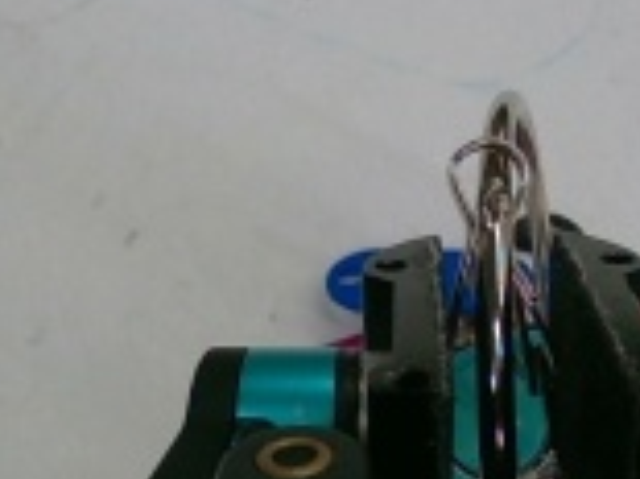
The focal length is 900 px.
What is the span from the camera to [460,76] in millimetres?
241

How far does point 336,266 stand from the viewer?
21.7cm

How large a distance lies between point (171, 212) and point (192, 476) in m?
0.16

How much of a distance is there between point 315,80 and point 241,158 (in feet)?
0.10

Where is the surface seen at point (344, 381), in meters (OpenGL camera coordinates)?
(0.002, -0.013, -0.083)

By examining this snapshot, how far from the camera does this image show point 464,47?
0.806ft

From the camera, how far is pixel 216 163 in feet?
0.78

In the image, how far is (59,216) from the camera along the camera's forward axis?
23.5 cm

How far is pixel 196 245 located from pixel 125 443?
5.1cm

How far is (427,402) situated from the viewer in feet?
0.25

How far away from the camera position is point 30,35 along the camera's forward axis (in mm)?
265

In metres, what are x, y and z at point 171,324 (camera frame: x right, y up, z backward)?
(-0.035, -0.020, -0.217)

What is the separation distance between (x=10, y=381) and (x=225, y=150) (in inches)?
3.04

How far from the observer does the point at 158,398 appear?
0.684 ft

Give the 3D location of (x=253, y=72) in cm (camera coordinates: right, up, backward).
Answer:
(-1.7, 4.5, -25.0)

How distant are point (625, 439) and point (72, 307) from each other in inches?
6.66

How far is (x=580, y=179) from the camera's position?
0.729 feet
